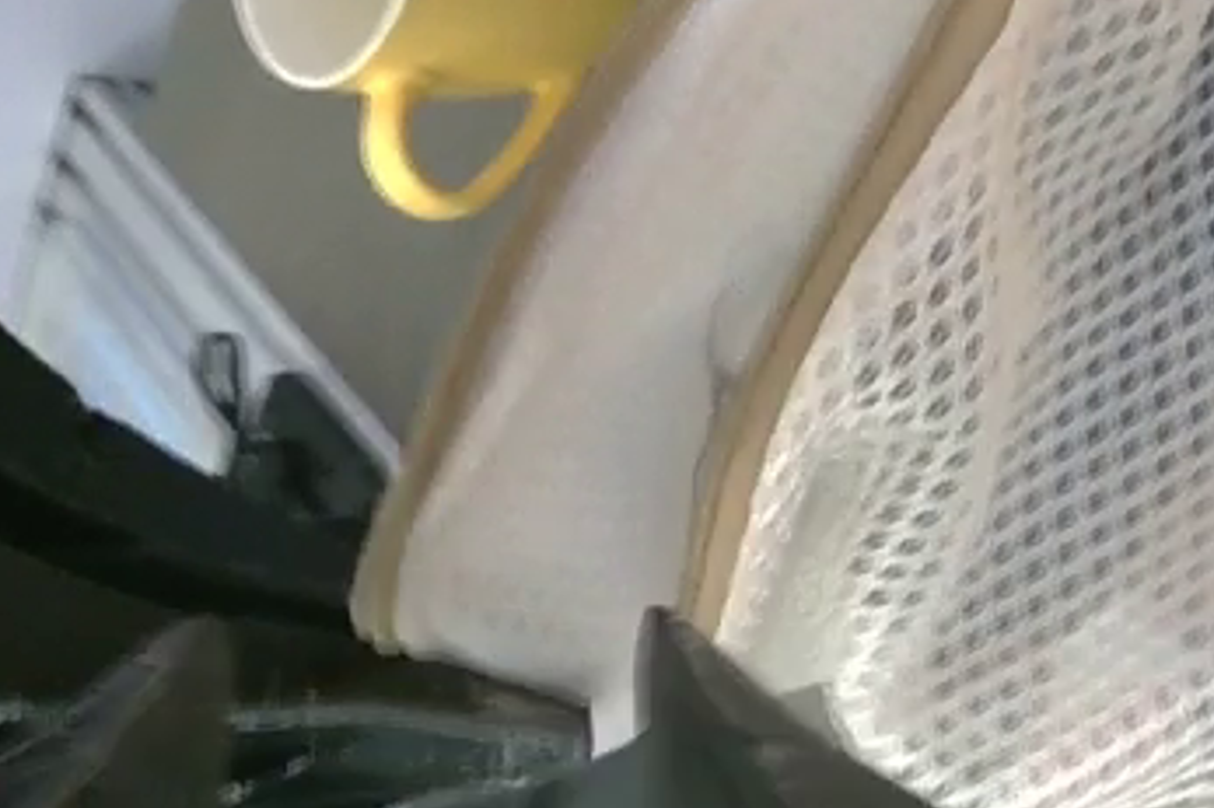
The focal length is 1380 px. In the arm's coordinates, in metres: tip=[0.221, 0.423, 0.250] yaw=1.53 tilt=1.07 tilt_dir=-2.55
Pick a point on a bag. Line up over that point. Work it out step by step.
Bag: at (914, 201)
Going straight down, the gripper lands at: (625, 602)
Error right in the image ≈ 0.025 m
Error up in the image ≈ 0.049 m
Image right, in the arm's axes = (cos(yaw), sin(yaw)) = (cos(1.53), sin(1.53)) = (0.041, 0.999)
Image up, in the arm's axes = (-sin(yaw), cos(yaw)) = (-0.999, 0.041)
Move = error right × image right + error up × image up = 0.025 × (0.041, 0.999) + 0.049 × (-0.999, 0.041) = (-0.048, 0.027) m
Target = tip + move = (0.221, 0.423) + (-0.048, 0.027) = (0.173, 0.450) m
Distance to move = √((-0.048)² + 0.027²) = 0.055 m
Lined up to begin with (within 0.02 m)? 0.055 ≥ 0.02, so no
